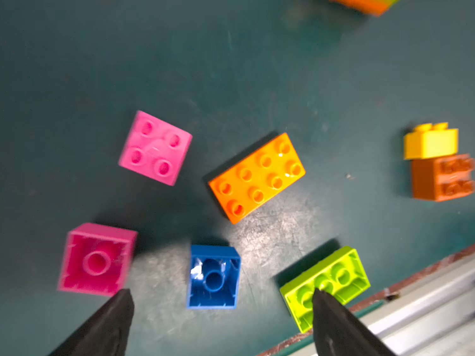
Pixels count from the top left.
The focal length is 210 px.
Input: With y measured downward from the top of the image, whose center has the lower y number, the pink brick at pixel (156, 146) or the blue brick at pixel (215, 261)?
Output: the pink brick
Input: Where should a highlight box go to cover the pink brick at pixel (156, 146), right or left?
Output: left
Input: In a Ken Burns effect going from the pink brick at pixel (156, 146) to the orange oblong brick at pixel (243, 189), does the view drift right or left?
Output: right
